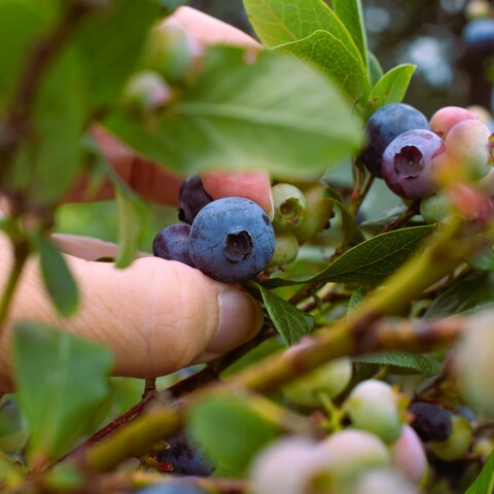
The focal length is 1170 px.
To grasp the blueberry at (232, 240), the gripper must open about 18 mm.
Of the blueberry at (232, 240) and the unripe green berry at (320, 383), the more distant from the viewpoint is the blueberry.
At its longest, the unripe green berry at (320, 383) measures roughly 10 mm.
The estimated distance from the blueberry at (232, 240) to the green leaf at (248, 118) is 85 mm.
